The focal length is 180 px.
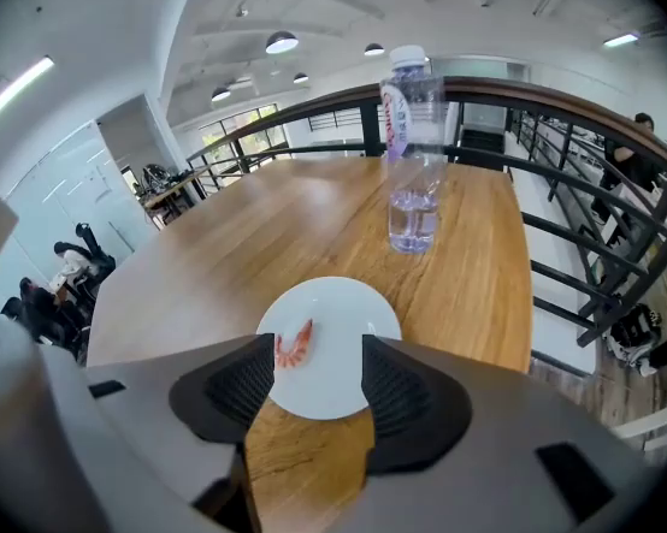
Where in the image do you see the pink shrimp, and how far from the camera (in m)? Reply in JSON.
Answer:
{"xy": [297, 353], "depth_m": 0.161}

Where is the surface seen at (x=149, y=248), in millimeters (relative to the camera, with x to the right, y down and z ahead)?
(-607, -46, 436)

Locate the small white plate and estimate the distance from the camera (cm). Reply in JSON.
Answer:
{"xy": [336, 386], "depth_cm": 13.7}

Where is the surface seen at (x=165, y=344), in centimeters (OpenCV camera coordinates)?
(-23.9, 12.1, 19.5)

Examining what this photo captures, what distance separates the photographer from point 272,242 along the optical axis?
0.999 ft

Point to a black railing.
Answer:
[607,189]

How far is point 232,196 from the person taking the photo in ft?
1.772

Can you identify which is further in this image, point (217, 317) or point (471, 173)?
point (471, 173)

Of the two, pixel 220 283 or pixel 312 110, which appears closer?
pixel 220 283

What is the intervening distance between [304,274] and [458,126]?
5173 mm

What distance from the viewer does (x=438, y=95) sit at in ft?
0.352

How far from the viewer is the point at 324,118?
5394mm

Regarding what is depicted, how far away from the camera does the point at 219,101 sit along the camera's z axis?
3.298 m

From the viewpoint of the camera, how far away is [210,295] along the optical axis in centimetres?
24.8

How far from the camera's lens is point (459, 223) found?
24.0 cm

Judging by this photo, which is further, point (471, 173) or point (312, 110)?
point (312, 110)

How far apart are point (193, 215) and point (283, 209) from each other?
16.02 inches

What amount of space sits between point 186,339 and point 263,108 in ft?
24.220

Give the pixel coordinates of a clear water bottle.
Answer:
(414, 152)

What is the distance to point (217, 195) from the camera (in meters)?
0.604

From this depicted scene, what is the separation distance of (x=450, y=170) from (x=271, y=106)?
7370mm
